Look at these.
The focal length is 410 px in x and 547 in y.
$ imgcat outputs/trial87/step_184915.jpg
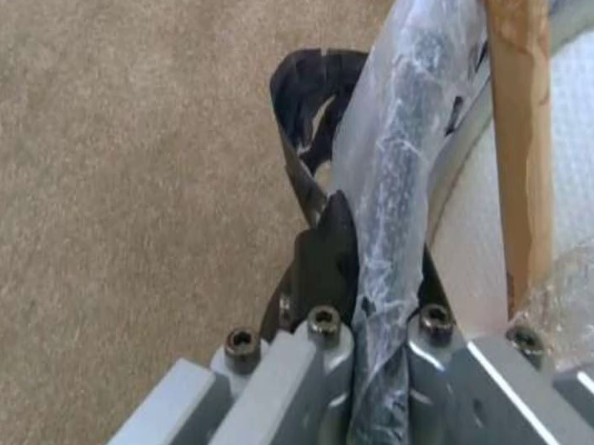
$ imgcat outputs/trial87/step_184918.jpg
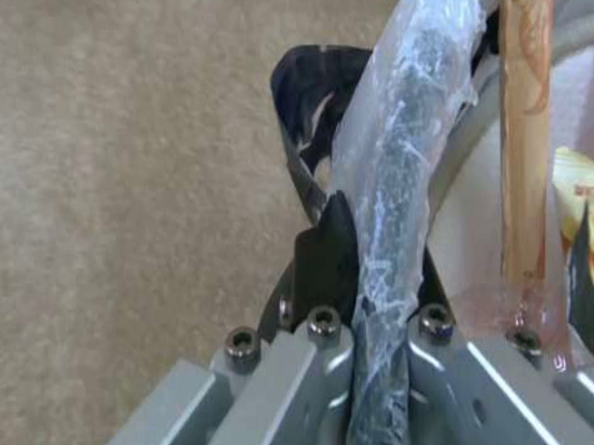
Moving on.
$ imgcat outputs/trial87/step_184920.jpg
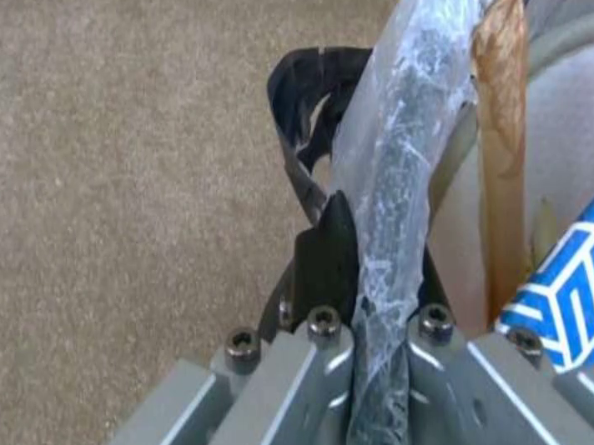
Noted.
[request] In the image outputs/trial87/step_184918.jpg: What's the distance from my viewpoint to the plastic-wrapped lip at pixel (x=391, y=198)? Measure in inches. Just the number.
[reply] 3.7
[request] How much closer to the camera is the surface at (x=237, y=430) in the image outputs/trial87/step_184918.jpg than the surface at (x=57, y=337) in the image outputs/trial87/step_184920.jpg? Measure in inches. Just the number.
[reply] 13.2
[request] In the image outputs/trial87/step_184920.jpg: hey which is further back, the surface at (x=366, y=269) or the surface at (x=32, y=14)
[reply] surface at (x=32, y=14)
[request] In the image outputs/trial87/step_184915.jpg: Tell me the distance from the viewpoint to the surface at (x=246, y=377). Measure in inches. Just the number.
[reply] 3.6
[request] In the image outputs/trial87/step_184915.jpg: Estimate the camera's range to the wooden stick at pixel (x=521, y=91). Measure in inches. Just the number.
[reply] 4.2
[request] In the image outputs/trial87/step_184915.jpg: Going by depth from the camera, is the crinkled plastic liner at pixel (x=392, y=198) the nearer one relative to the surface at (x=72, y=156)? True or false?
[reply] true
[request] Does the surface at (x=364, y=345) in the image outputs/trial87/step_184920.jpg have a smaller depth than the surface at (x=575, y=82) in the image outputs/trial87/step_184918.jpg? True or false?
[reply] true
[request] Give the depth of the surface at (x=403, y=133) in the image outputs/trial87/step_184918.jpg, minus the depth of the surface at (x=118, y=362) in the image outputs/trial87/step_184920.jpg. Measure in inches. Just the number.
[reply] -12.3
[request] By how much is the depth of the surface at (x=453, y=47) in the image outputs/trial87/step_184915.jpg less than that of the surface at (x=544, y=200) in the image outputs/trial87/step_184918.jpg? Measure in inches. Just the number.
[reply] 1.4
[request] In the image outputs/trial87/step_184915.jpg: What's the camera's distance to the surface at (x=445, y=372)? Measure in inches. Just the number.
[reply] 3.4
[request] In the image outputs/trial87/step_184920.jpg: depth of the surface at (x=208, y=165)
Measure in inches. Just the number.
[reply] 19.2
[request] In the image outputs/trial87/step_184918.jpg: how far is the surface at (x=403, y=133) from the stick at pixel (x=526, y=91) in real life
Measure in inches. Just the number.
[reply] 1.9
